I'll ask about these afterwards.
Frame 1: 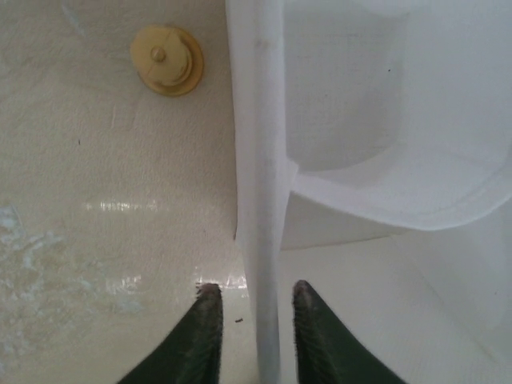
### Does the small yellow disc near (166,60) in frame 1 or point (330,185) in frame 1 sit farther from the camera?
My answer is point (330,185) in frame 1.

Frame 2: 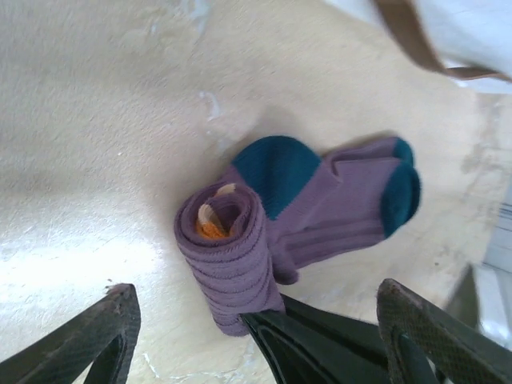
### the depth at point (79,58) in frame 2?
Maybe 0.115m.

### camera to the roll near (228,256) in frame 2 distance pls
I'd say 0.130m.

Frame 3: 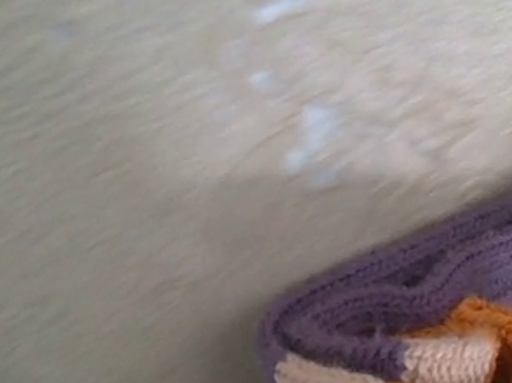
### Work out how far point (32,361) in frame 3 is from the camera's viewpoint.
0.077m from the camera.

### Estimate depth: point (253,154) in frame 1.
Depth: 0.158m.

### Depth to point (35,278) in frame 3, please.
Around 0.074m.

